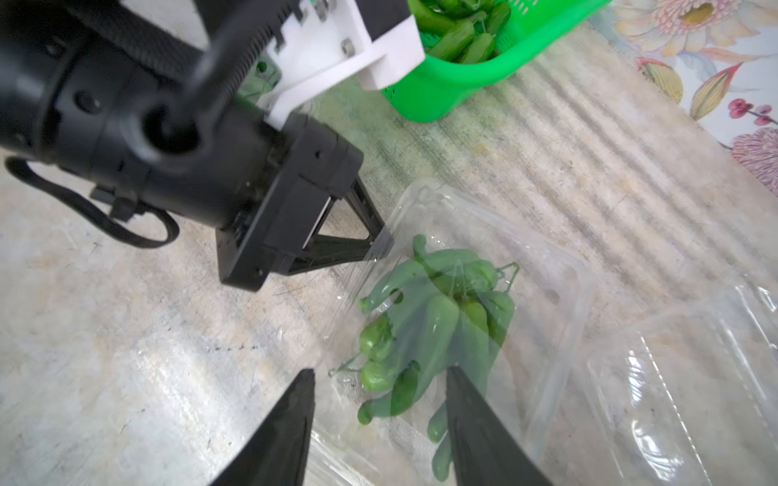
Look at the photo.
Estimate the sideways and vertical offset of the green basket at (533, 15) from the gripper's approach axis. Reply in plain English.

The in-plane displacement from the gripper axis to the green basket at (533, 15) amounts to 17.1 centimeters right and 15.5 centimeters up.

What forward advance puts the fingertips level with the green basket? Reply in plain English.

The approach depth from the fingertips to the green basket is about 31.5 centimeters.

